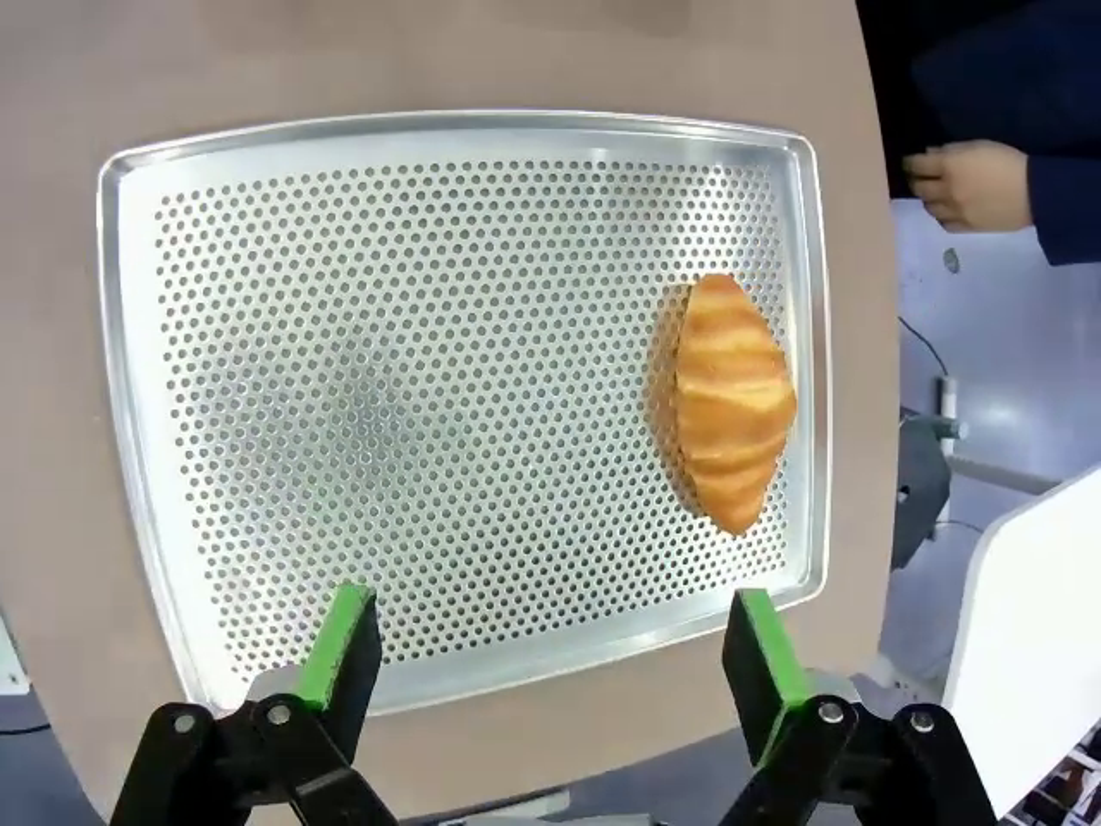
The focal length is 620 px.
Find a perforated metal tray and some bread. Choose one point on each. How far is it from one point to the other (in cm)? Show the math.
Perforated metal tray: pixel (391, 327), depth ≈ 29.4 cm
Bread: pixel (735, 394), depth ≈ 30.7 cm
Gap across the image ≈ 17.4 cm
Depth gap = 30.7 − 29.4 = 1.3 cm
Distance = √(gap across the image² + depth gap²) = √(17.4² + 1.3²) = 17.4 cm
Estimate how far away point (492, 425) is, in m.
0.317
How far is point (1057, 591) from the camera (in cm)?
55.3
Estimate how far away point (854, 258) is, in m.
0.378
